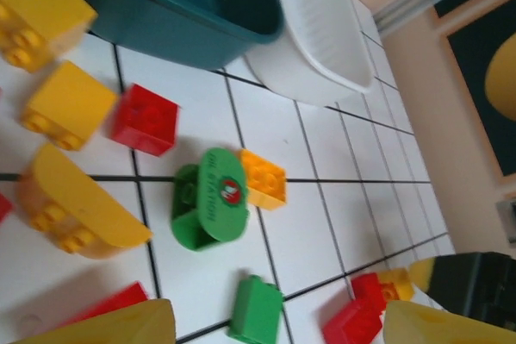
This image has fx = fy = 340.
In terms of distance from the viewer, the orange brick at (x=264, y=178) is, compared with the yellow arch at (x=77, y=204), farther.
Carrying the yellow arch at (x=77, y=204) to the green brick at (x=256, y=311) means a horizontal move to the right in the frame.
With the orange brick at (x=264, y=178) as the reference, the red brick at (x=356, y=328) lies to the right in the picture.
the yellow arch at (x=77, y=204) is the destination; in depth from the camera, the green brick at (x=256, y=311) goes closer
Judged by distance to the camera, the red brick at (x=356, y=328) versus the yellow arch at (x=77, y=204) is farther.
